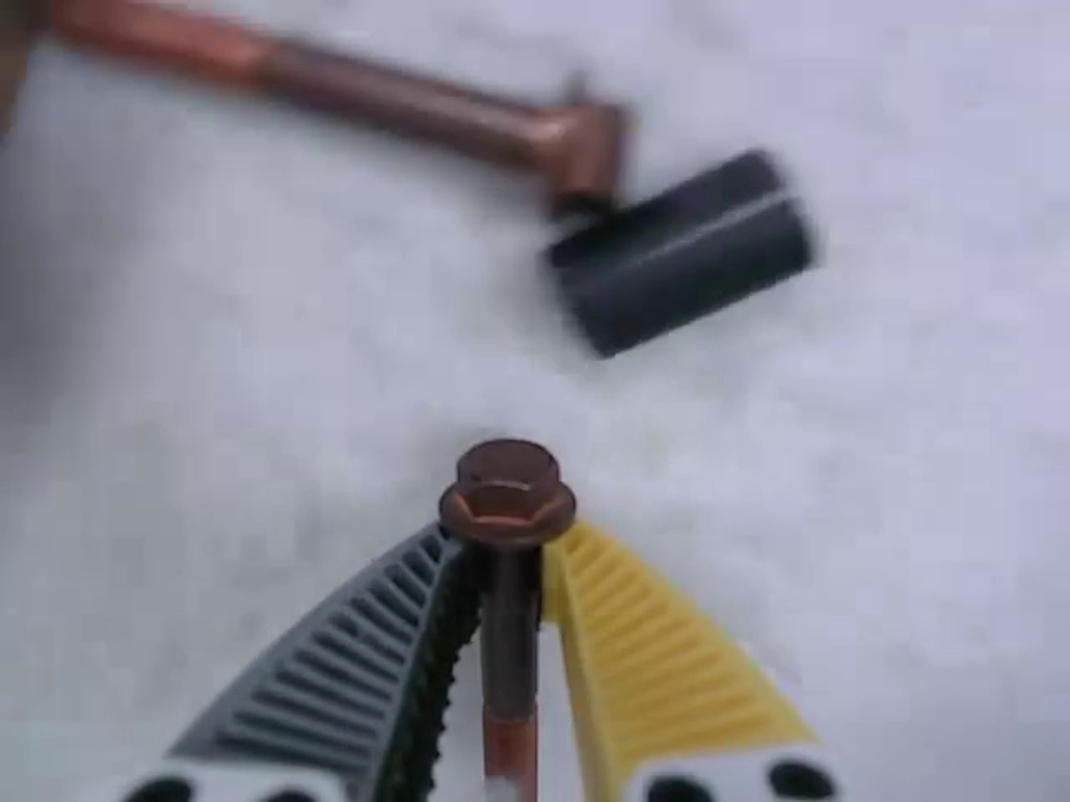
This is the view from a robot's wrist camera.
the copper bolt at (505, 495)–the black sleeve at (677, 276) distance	44 millimetres.
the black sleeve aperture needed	20 millimetres.
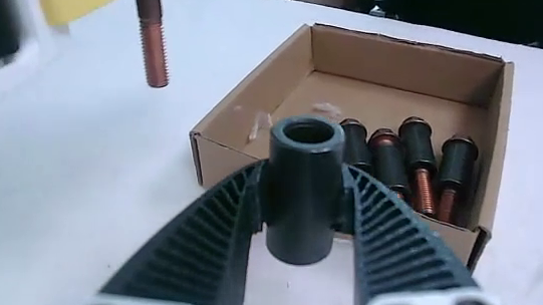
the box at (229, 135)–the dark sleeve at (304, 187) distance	163 millimetres.
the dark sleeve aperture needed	22 millimetres.
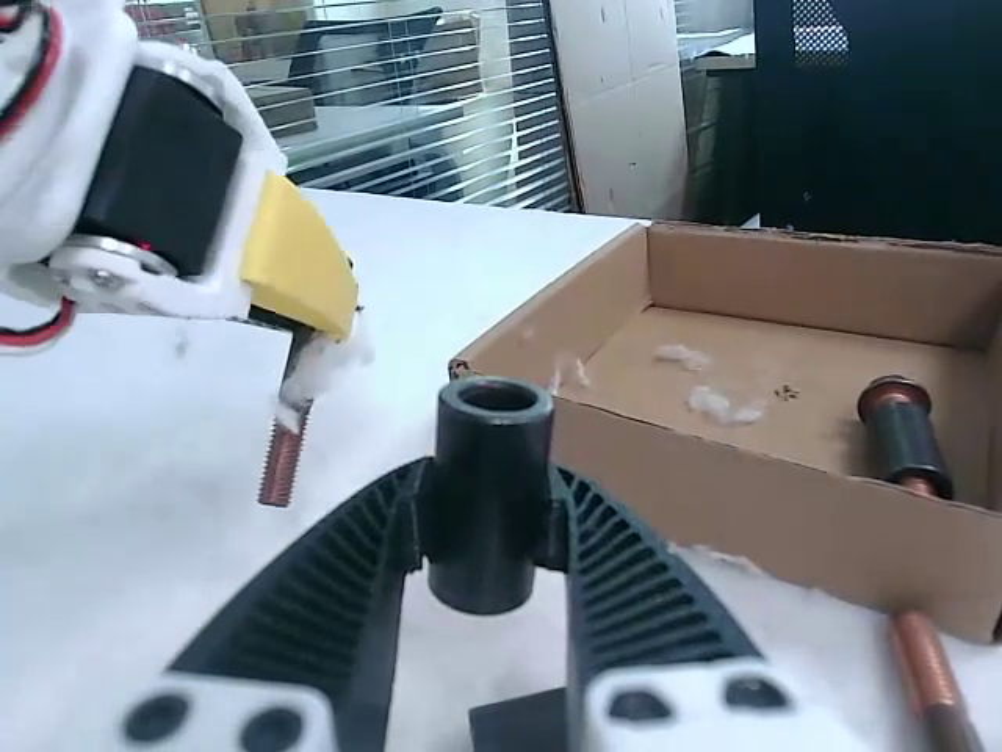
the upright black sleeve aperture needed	21 millimetres.
